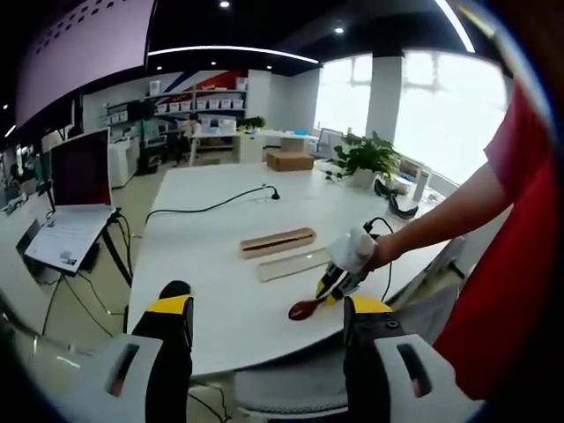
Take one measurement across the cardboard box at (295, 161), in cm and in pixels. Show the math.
True size ≈ 31.9 cm
Edges: (267, 161), (313, 161)
Apparent size = 313 − 267 = 46 px
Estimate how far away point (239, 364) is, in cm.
24.2
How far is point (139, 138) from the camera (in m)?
3.21
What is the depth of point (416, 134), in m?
2.00
